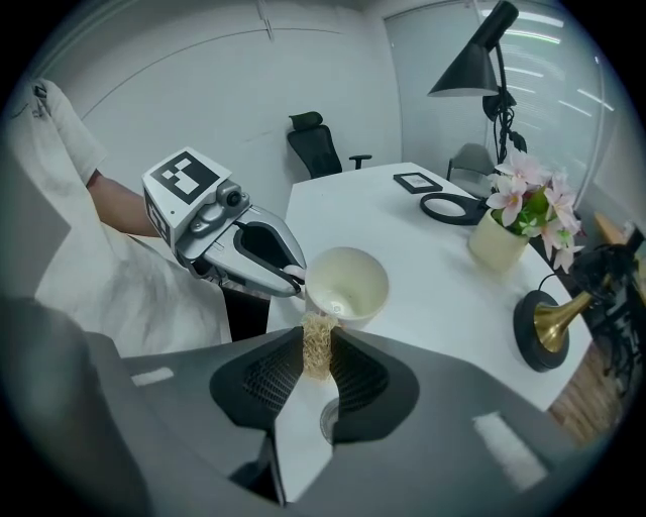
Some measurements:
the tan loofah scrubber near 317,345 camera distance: 10.2 cm
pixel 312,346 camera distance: 10.2 cm
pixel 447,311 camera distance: 17.4 cm
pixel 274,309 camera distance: 24.3 cm
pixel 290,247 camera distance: 17.2 cm
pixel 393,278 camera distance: 23.5 cm
